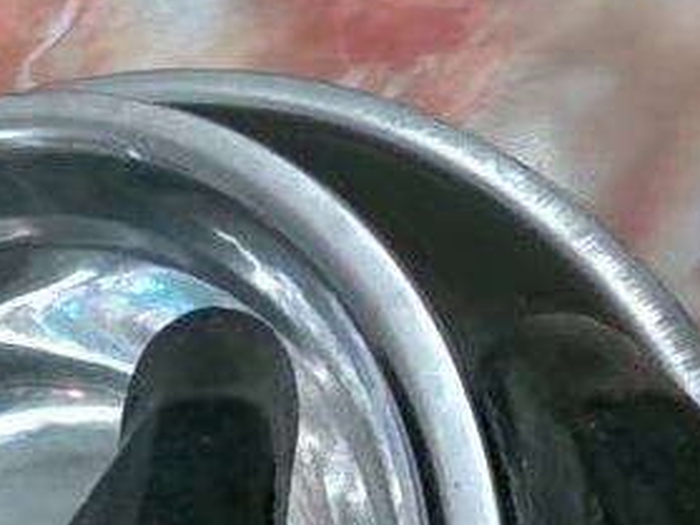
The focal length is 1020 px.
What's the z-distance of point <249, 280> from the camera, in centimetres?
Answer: 12.6
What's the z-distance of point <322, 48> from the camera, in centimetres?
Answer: 19.5
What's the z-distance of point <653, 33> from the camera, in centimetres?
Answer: 17.6
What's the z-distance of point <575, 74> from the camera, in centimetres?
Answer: 17.6
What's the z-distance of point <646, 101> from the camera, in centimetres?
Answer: 16.9
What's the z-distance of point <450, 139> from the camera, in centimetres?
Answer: 13.6
